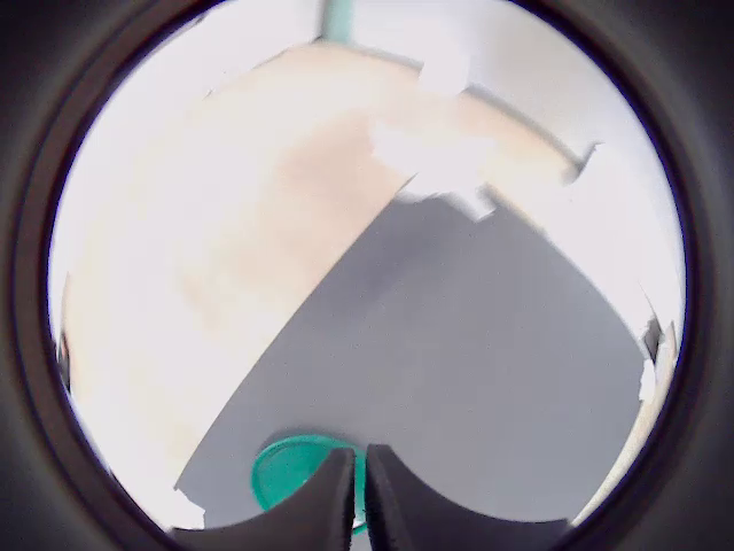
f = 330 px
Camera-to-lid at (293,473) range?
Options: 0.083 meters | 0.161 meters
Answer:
0.161 meters
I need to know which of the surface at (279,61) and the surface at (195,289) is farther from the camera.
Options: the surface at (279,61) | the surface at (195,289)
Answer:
the surface at (279,61)
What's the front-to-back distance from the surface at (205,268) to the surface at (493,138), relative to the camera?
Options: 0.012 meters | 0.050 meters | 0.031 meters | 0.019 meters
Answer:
0.050 meters
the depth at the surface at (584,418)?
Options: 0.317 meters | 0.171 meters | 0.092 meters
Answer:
0.171 meters
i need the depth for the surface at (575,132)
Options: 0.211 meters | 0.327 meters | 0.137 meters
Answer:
0.211 meters
